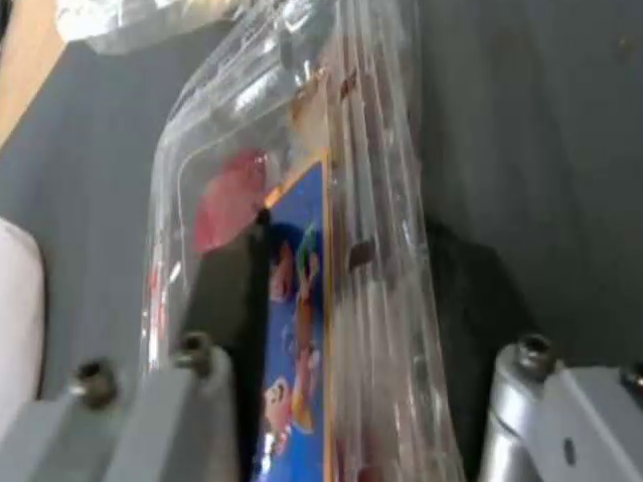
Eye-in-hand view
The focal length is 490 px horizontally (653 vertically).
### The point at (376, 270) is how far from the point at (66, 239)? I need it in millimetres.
255 millimeters

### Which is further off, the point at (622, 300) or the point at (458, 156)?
the point at (458, 156)

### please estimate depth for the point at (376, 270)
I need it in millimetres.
117 millimeters

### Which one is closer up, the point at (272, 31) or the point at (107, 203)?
the point at (272, 31)

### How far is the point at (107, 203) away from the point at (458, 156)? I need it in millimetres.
210 millimeters

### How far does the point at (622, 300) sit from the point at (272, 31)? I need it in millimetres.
122 millimeters

